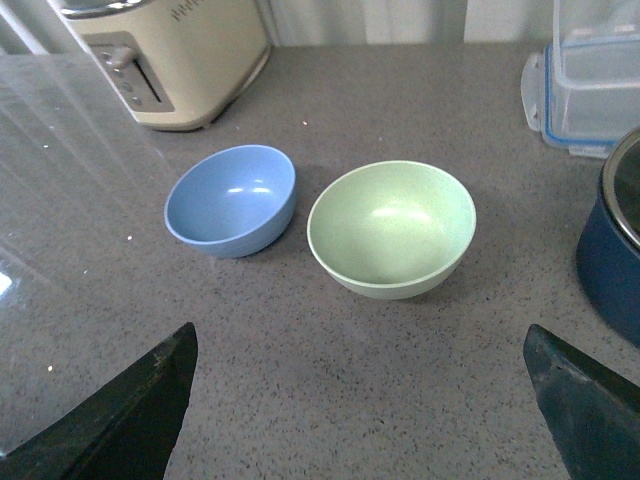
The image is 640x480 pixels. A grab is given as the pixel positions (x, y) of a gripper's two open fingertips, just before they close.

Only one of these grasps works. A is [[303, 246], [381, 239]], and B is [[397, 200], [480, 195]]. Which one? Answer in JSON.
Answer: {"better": "A", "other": "slips"}

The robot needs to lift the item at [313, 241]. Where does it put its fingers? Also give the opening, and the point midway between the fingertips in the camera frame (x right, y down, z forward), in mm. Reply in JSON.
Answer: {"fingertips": [[409, 238], [502, 231]], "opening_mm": 73, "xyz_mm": [110, -8, 325]}

